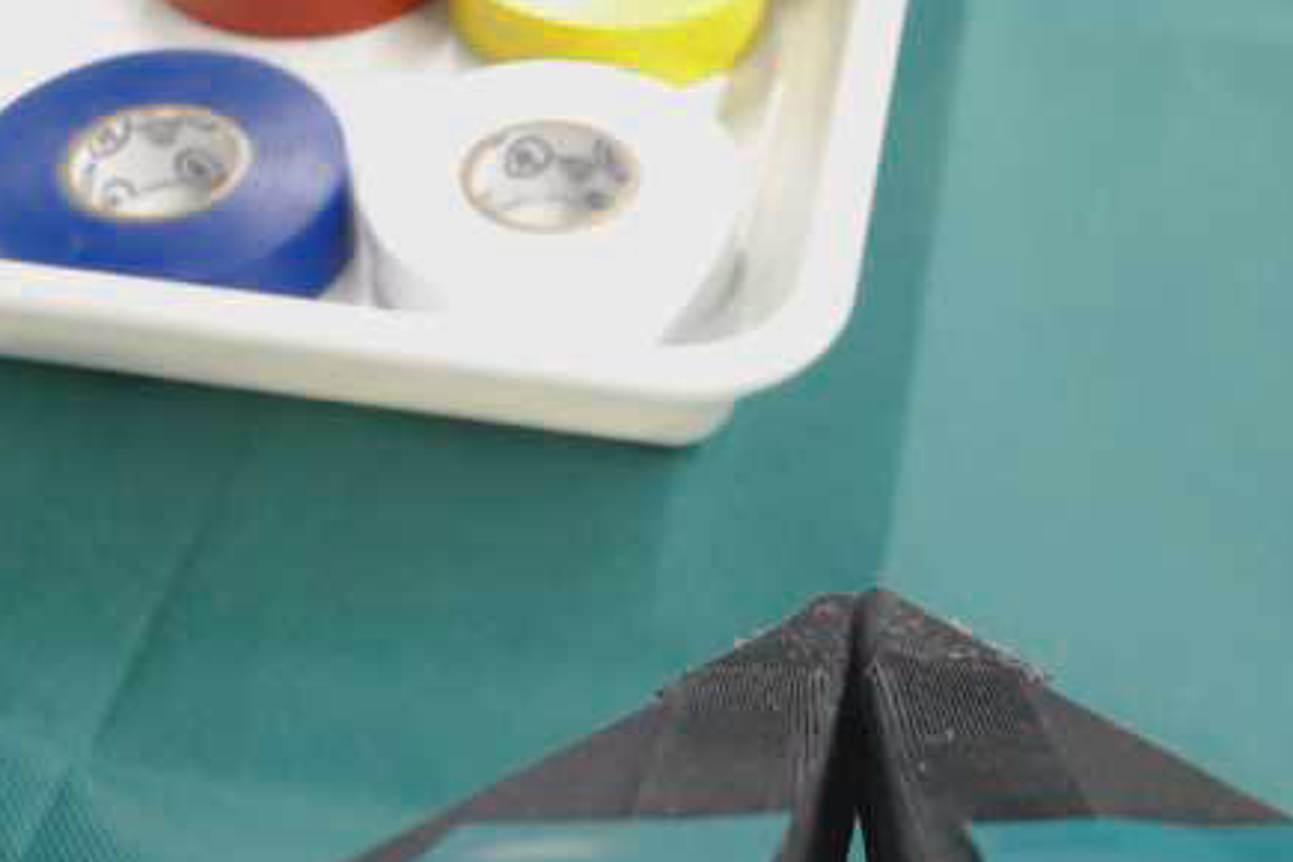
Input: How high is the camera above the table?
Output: 9.0 inches
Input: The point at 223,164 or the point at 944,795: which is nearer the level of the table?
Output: the point at 223,164
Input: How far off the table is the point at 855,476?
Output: 0.0 inches
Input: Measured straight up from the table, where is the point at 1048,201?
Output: 0.0 inches
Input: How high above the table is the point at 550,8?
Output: 0.7 inches
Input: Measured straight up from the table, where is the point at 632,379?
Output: 1.2 inches
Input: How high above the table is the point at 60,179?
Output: 0.8 inches
